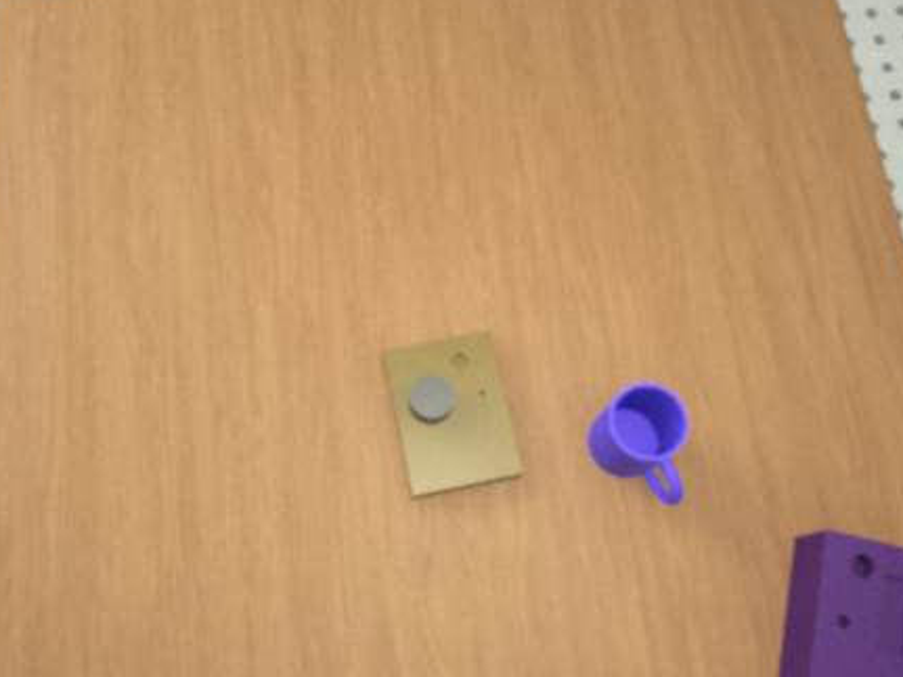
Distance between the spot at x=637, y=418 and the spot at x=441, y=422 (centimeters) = 18 centimetres
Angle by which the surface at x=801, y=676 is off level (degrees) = 89 deg
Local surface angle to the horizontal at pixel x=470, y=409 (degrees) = 0 deg
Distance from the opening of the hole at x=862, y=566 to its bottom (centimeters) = 2 centimetres
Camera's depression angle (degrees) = 72 deg
